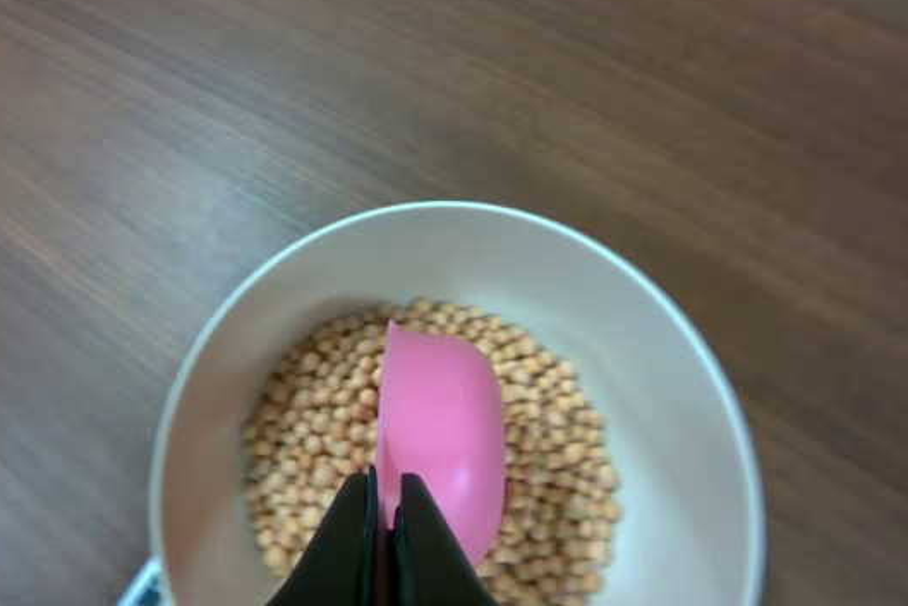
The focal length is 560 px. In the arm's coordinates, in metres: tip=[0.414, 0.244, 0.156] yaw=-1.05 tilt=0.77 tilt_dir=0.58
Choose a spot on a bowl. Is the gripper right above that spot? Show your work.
Bowl: pixel (466, 253)
Going straight down, the gripper lands at: (409, 497)
Gap right in the picture ≈ 0.023 m
Gap up in the picture ≈ 0.082 m
Picture right, in the arm's axes = (cos(yaw), sin(yaw)) = (cos(-1.05), sin(-1.05)) = (0.498, -0.867)
Picture up, in the arm's axes = (-sin(yaw), cos(yaw)) = (0.867, 0.498)
Move = gap right * picture right + gap up * picture up = 0.023 * (0.498, -0.867) + 0.082 * (0.867, 0.498) = (0.083, 0.021) m
Goal = tip + move = (0.414, 0.244) + (0.083, 0.021) = (0.497, 0.265) m
Distance to move = sqrt(0.083^2 + 0.021^2) = 0.086 m
Lined up (within 0.02 m)? 0.086 >= 0.02, so no
